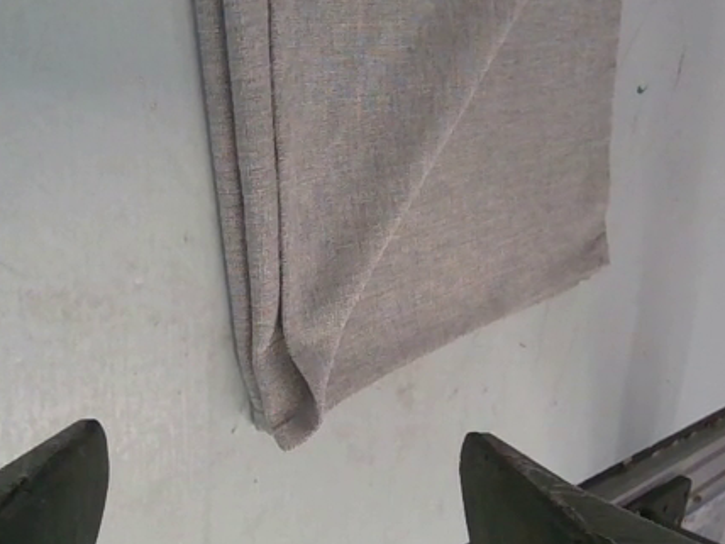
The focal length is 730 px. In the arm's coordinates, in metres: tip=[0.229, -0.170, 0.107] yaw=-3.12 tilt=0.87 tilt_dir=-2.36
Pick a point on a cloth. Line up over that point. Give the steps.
Cloth: at (409, 70)
Spot straight below the gripper: (70, 341)
Offset right in the image ≈ 0.142 m
Offset up in the image ≈ 0.082 m
Image right, in the arm's axes = (cos(yaw), sin(yaw)) = (cos(-3.12), sin(-3.12)) = (-1.000, -0.022)
Image up, in the arm's axes = (-sin(yaw), cos(yaw)) = (0.022, -1.000)
Move = offset right · image right + offset up · image up = 0.142 · (-1.000, -0.022) + 0.082 · (0.022, -1.000) = (-0.140, -0.085) m
New position = tip + move = (0.229, -0.170) + (-0.140, -0.085) = (0.089, -0.255) m
Length of the move = √((-0.140)² + (-0.085)²) = 0.164 m
Lined up already (within 0.02 m)? 0.164 ≥ 0.02, so no
